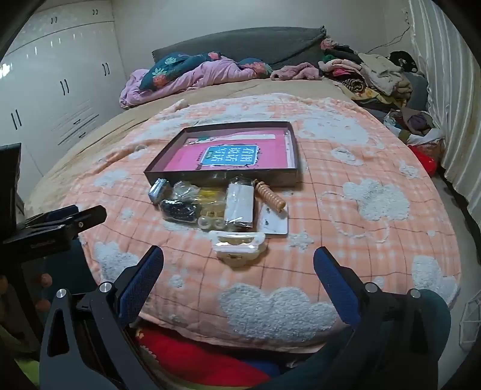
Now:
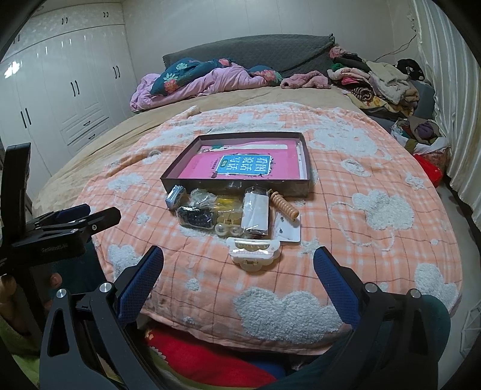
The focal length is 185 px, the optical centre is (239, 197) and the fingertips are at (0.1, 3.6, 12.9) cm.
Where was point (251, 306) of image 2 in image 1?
[237, 304]
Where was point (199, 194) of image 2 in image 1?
[181, 187]
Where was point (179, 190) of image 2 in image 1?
[162, 184]
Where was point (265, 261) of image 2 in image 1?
[250, 256]
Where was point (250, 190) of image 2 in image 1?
[234, 181]
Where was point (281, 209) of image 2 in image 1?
[267, 200]
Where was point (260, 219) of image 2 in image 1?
[244, 211]
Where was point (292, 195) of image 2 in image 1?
[279, 185]
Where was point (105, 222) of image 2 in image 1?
[91, 219]
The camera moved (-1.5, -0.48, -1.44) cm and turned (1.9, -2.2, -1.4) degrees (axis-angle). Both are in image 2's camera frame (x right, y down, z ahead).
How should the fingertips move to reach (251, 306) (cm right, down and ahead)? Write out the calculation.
Same point in image 1: (237, 304)
Lens distortion: too large to triangulate
Depth by eye ≈ 21.4 cm
Right of the camera ≈ 1.6 cm
Down from the camera ≈ 14.6 cm
From the fingertips = (right, down, depth) - fingertips = (1.6, 14.6, 21.4) - (0.1, 3.6, 12.9) = (1.5, 11.0, 8.5) cm
Would the fingertips close on that exact spot? no
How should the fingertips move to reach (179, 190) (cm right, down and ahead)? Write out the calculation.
Same point in image 1: (162, 184)
Lens distortion: small
With the camera's turn undone = (162, 184) rotated by (-1.9, 2.2, 1.4) degrees = (171, 189)
Shift in x = 171 - 179 = -8 px, too small to triangulate
Depth by eye ≈ 34.5 cm
Right of the camera ≈ -11.5 cm
Down from the camera ≈ -1.2 cm
From the fingertips = (right, down, depth) - fingertips = (-11.5, -1.2, 34.5) - (0.1, 3.6, 12.9) = (-11.6, -4.8, 21.6) cm
Would the fingertips close on that exact spot? no
